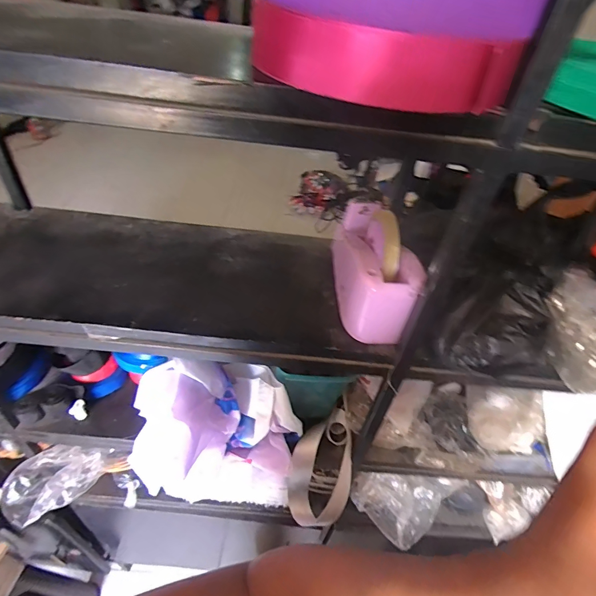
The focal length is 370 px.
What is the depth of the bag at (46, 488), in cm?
64.5
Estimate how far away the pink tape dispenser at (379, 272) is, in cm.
47.7
